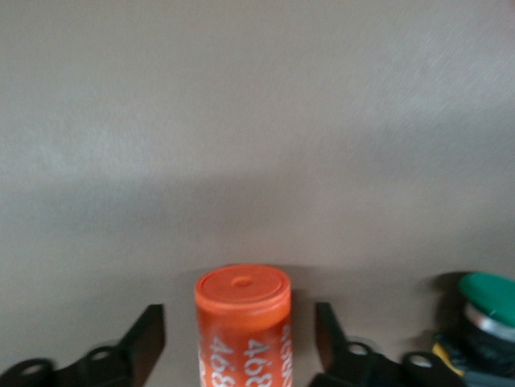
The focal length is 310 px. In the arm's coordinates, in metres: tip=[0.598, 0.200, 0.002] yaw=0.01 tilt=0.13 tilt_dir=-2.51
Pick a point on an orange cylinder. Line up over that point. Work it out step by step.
Orange cylinder: at (244, 300)
Spot straight below the gripper: (240, 315)
Offset right in the image ≈ 0.007 m
Offset up in the image ≈ 0.023 m
Image right, in the arm's axes = (cos(yaw), sin(yaw)) = (cos(0.01), sin(0.01)) = (1.000, 0.010)
Image up, in the arm's axes = (-sin(yaw), cos(yaw)) = (-0.010, 1.000)
Move = offset right × image right + offset up × image up = 0.007 × (1.000, 0.010) + 0.023 × (-0.010, 1.000) = (0.007, 0.023) m
New position = tip + move = (0.598, 0.200) + (0.007, 0.023) = (0.605, 0.223) m
Distance to move = √(0.007² + 0.023²) = 0.024 m
Already lined up (within 0.02 m)? 0.024 ≥ 0.02, so no
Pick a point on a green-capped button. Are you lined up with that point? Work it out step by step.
Green-capped button: at (488, 292)
Spot straight below the gripper: (240, 315)
Offset right in the image ≈ 0.121 m
Offset up in the image ≈ 0.017 m
Image right, in the arm's axes = (cos(yaw), sin(yaw)) = (cos(0.01), sin(0.01)) = (1.000, 0.010)
Image up, in the arm's axes = (-sin(yaw), cos(yaw)) = (-0.010, 1.000)
Move = offset right × image right + offset up × image up = 0.121 × (1.000, 0.010) + 0.017 × (-0.010, 1.000) = (0.121, 0.018) m
New position = tip + move = (0.598, 0.200) + (0.121, 0.018) = (0.719, 0.218) m
Distance to move = √(0.121² + 0.018²) = 0.122 m
Lined up (within 0.02 m)? 0.122 ≥ 0.02, so no
